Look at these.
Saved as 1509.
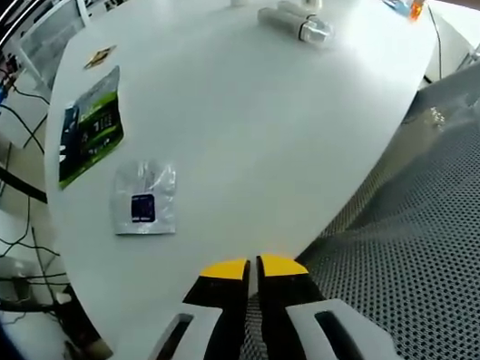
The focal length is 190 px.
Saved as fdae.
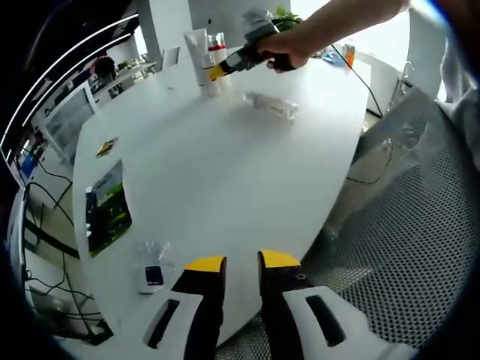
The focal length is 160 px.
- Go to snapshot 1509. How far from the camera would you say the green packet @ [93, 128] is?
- About 17.4 cm
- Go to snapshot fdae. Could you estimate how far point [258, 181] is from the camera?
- About 19.6 cm
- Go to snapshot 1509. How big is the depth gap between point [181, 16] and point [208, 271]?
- About 18.0 cm
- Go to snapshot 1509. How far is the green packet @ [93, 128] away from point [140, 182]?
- About 11.3 cm
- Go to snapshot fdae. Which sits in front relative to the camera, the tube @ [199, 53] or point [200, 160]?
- Point [200, 160]
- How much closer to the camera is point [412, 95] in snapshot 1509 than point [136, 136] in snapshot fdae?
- 12.3 cm
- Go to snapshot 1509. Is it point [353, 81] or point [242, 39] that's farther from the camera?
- Point [242, 39]
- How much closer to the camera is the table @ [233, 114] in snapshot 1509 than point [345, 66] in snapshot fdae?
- 46.4 cm
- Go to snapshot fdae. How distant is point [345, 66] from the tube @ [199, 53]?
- About 91.3 cm
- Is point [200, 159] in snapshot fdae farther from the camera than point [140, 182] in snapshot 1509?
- Yes
